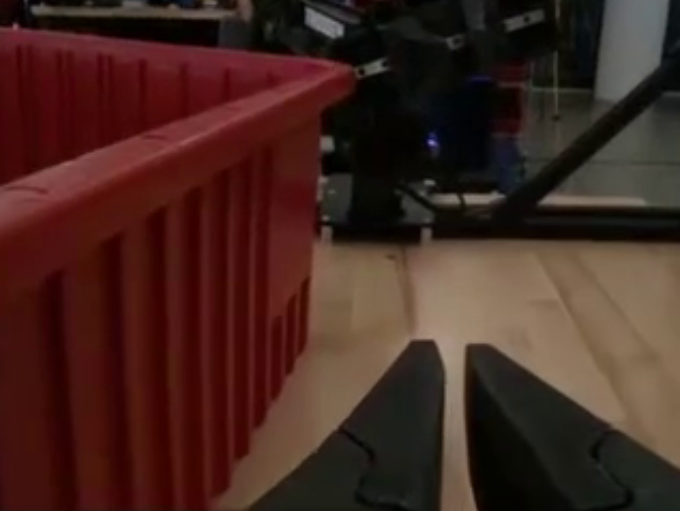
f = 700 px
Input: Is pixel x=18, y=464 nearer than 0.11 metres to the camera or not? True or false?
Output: False.
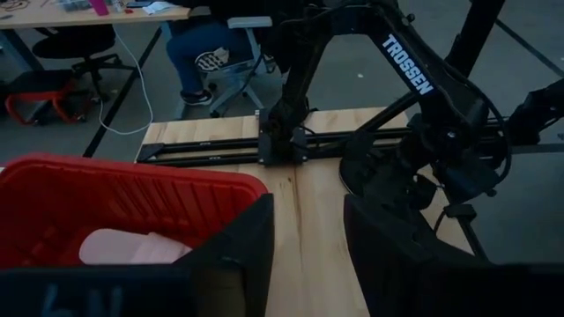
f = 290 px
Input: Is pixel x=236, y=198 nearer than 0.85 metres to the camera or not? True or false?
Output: True.
